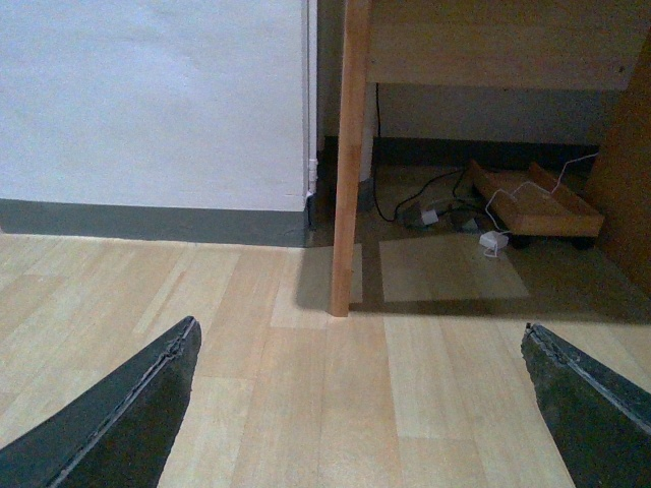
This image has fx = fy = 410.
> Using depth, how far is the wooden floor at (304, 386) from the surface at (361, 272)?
377 mm
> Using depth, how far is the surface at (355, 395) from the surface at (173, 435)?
674 mm
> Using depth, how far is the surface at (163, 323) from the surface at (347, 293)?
396 mm
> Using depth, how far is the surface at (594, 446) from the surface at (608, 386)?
12 mm
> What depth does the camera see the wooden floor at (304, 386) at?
736 mm
